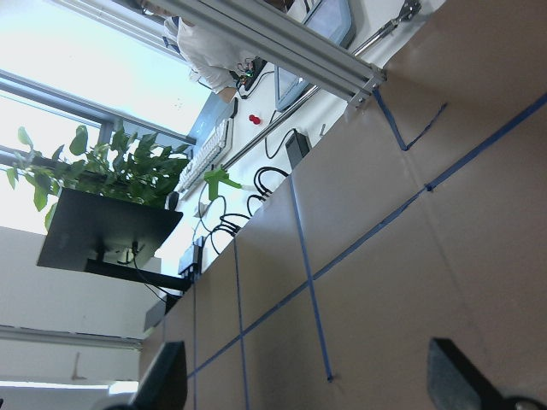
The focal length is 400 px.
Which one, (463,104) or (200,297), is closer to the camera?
(463,104)

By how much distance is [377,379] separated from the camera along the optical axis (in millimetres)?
487

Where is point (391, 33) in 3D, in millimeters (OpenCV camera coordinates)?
(217, -320, 741)

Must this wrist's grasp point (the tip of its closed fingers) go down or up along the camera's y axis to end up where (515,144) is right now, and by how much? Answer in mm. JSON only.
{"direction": "up", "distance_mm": 120}

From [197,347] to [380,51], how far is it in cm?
77.8

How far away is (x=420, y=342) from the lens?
448 millimetres

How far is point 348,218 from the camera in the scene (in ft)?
1.998

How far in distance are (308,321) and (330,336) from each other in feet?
0.193

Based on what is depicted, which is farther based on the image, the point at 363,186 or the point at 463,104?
the point at 363,186

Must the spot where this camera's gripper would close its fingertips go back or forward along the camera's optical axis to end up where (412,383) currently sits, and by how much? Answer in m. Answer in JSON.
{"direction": "forward", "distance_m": 0.284}

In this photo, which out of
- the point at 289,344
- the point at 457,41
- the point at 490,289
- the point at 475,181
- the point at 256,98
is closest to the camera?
the point at 490,289

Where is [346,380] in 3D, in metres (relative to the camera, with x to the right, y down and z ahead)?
(0.095, 0.234, 0.529)

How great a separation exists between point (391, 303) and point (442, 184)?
15.9 cm

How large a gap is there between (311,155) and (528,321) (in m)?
0.460

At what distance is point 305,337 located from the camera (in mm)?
625

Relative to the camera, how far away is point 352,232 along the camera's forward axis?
59.1 centimetres

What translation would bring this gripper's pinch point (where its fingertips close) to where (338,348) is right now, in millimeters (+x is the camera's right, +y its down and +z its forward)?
(77, 143, 396)

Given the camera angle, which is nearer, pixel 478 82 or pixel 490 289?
pixel 490 289

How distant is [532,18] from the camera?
1.408 ft

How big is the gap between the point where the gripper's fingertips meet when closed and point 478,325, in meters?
0.311

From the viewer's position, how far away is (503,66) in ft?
1.461

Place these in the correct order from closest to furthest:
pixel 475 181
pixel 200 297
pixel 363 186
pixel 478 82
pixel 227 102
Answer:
pixel 475 181
pixel 478 82
pixel 363 186
pixel 200 297
pixel 227 102

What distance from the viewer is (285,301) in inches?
27.54

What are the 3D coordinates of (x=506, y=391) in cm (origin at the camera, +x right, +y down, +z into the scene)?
(21.1, 17.0, 36.0)

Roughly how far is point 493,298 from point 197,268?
98.3cm

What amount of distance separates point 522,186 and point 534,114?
7.6 cm

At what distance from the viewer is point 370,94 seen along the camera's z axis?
0.621 m
